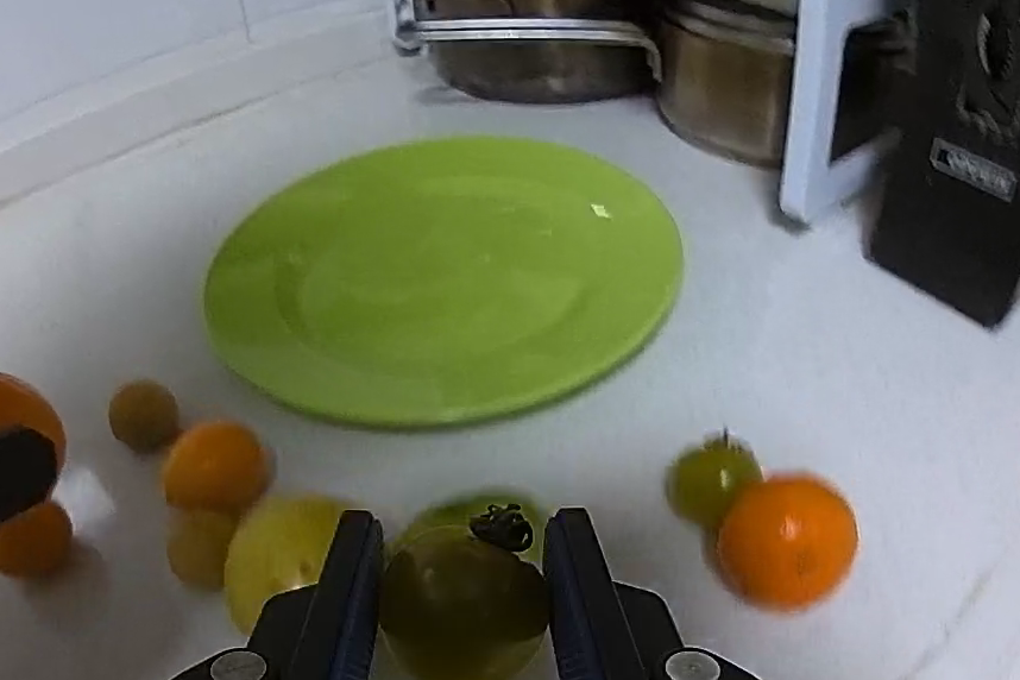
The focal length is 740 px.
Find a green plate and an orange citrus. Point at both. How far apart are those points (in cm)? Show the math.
Green plate: pixel (454, 279), depth ≈ 34.1 cm
Orange citrus: pixel (25, 547), depth ≈ 21.8 cm
Offset in the image plane ≈ 18.1 cm
Depth offset = 34.1 − 21.8 = 12.3 cm
Distance = √(offset in the image plane² + depth offset²) = √(18.1² + 12.3²) = 21.9 cm
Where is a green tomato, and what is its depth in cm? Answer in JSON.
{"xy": [705, 478], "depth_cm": 21.9}
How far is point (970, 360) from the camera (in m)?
0.270
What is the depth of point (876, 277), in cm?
32.2
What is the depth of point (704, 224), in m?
0.368
